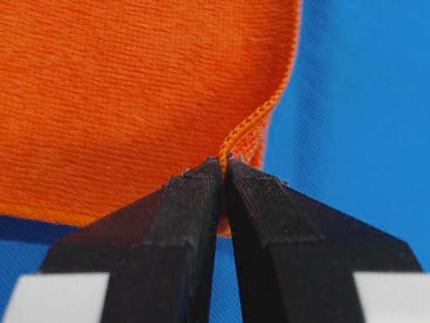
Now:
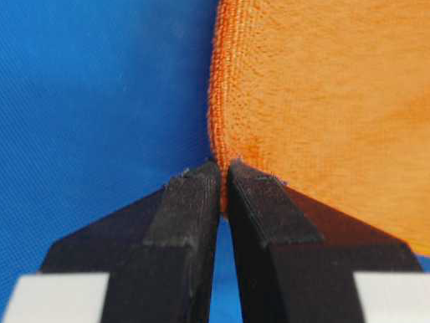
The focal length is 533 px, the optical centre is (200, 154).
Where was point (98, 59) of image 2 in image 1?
out of view
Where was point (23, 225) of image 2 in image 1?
out of view
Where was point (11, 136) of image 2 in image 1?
out of view
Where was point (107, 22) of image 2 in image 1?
out of view
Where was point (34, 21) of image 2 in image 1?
out of view
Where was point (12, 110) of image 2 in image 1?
out of view
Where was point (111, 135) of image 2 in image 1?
out of view
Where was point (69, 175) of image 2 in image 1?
out of view
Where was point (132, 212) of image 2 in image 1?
on the gripper
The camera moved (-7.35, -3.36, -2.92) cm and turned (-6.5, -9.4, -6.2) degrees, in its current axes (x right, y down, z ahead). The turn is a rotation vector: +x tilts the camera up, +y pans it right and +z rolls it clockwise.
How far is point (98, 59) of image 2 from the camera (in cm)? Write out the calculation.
Match in image 1: out of view, so can't triangulate
Depth ≈ 20.5 cm
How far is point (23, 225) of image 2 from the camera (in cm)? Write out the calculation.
Match in image 1: out of view, so can't triangulate
Depth ≈ 20.3 cm
